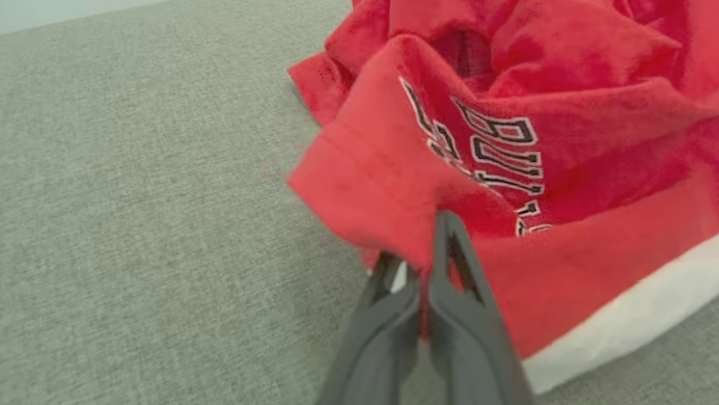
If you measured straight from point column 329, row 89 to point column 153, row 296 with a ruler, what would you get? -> I'd say 0.103 metres.
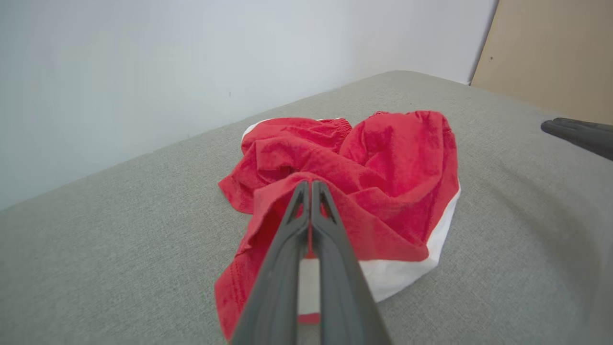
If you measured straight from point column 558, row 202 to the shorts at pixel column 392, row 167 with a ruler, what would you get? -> I'd say 0.199 metres.
